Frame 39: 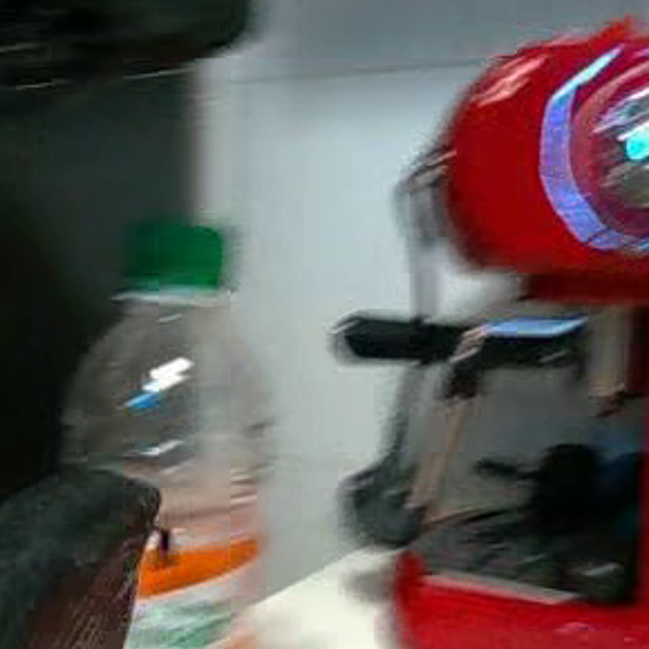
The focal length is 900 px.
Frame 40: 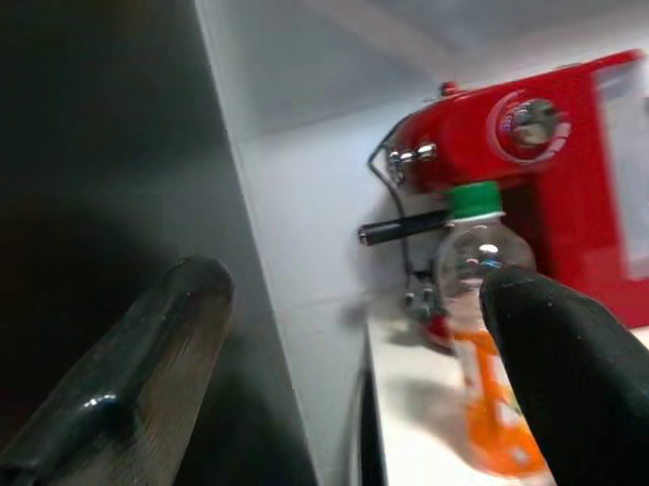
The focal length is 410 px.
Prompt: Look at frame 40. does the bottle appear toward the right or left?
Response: right

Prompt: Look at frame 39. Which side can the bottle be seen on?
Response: left

